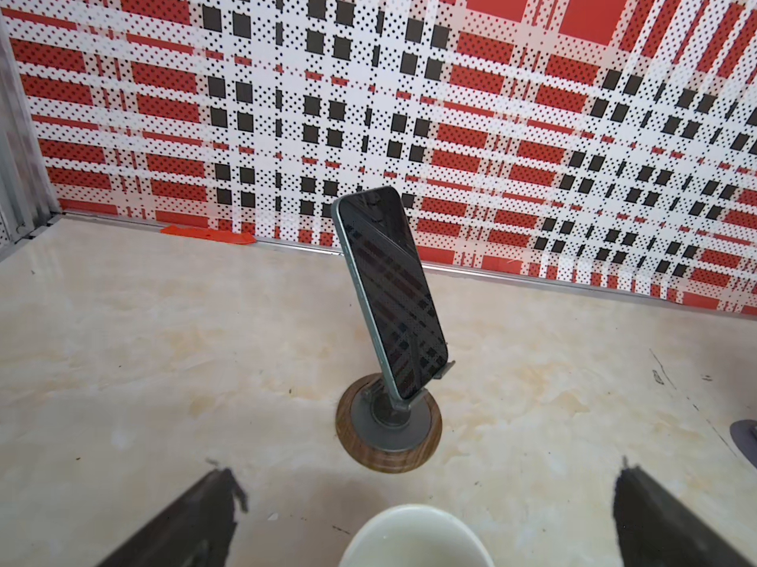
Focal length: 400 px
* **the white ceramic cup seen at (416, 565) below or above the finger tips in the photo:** below
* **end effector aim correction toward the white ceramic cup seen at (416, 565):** 3 mm left / 153 mm down
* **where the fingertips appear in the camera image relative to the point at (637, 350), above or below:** below
